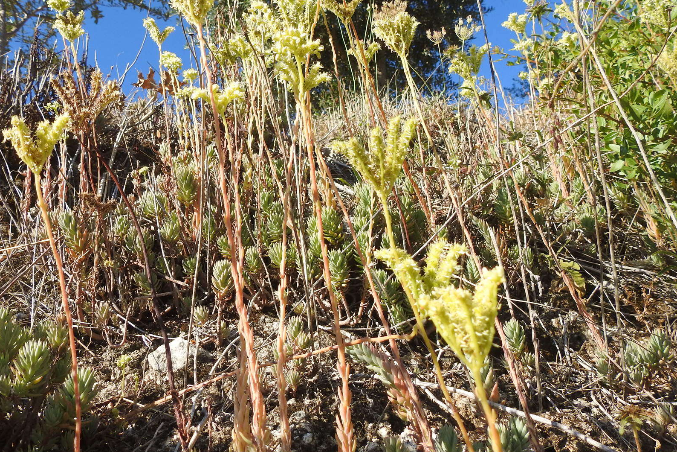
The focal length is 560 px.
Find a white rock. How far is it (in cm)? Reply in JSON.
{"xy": [177, 357], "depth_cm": 51.6}
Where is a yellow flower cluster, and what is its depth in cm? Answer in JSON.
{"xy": [449, 299], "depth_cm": 24.5}
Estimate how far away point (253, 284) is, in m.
0.601
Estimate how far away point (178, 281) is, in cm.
59.1
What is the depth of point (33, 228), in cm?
67.6
